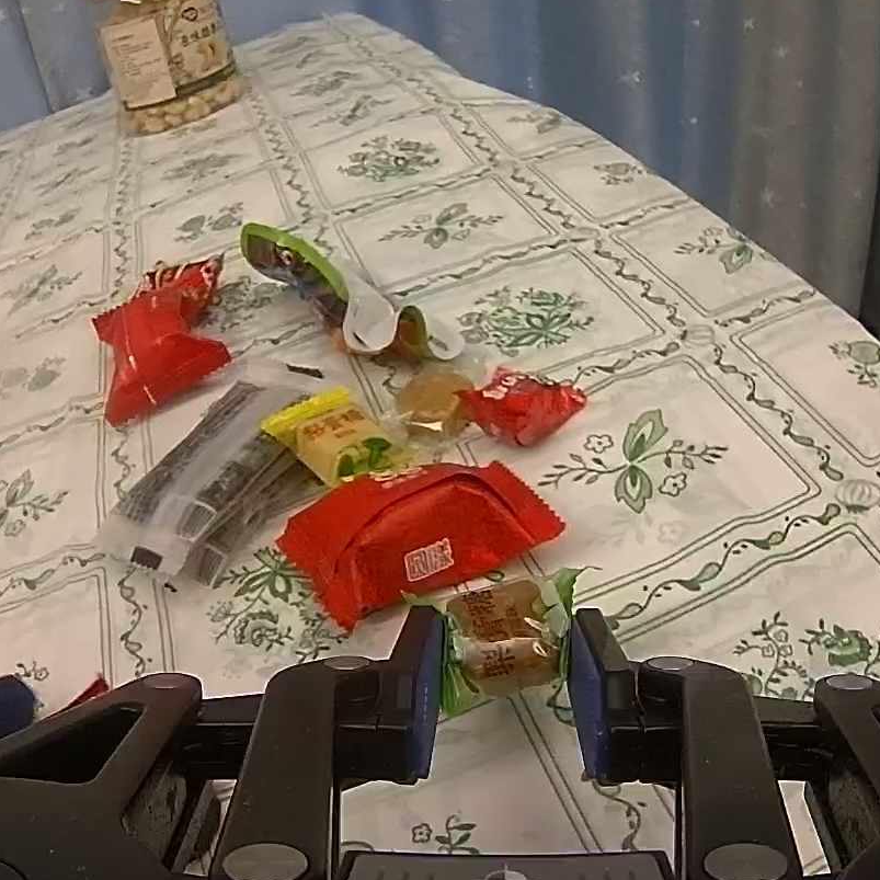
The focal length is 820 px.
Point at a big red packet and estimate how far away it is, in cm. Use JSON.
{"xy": [414, 540], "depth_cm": 20.4}
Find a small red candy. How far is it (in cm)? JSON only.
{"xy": [524, 403], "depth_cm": 24.0}
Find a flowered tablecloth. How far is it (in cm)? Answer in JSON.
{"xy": [781, 442], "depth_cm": 23.8}
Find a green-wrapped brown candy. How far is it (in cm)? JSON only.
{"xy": [507, 639], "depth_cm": 13.0}
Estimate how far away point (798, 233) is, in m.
1.290
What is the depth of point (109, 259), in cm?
39.3
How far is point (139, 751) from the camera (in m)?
0.073
